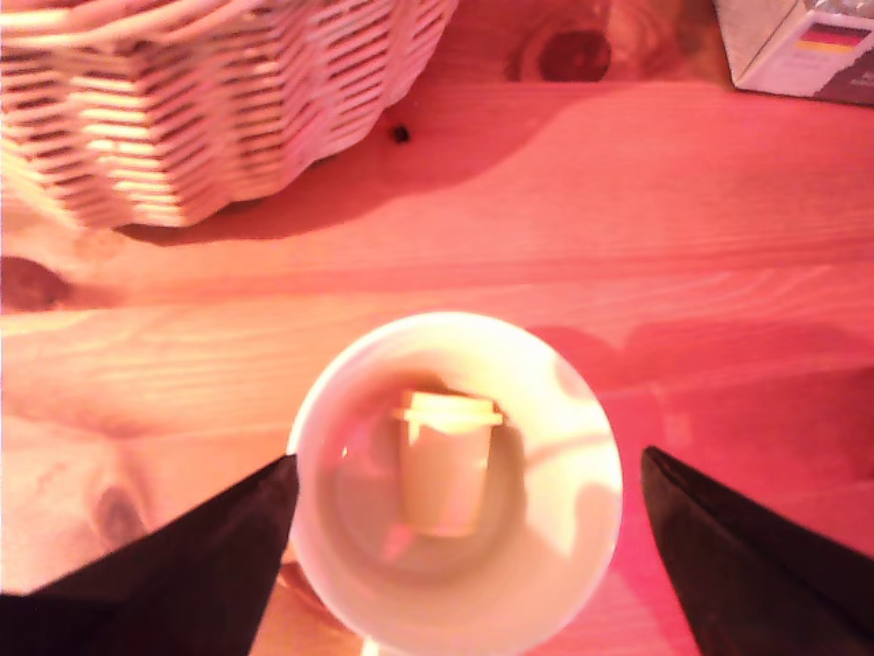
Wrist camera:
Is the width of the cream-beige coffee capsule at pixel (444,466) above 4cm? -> No
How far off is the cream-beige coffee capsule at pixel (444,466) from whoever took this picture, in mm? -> 184mm
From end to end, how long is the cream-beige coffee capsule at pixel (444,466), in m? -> 0.042m
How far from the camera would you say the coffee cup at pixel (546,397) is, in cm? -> 16.7cm
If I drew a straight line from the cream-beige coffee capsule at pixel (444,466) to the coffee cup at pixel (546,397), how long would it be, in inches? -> 1.6in
